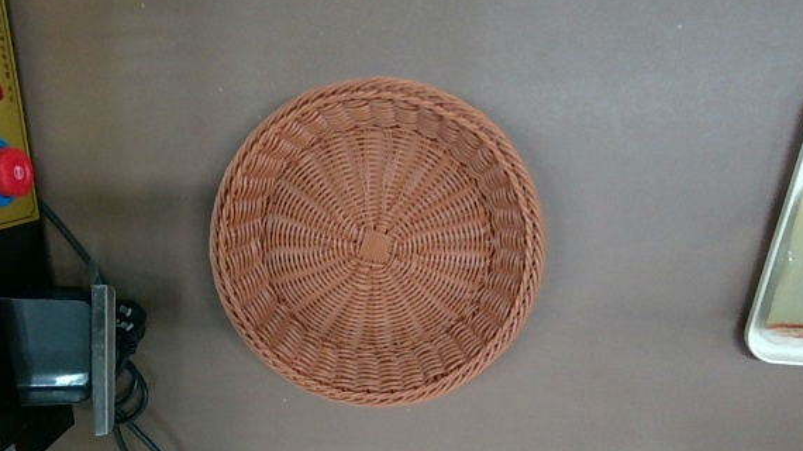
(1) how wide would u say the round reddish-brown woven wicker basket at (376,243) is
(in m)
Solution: Maybe 0.291 metres.
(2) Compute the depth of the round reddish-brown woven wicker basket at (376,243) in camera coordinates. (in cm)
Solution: Looks like 52.0 centimetres.
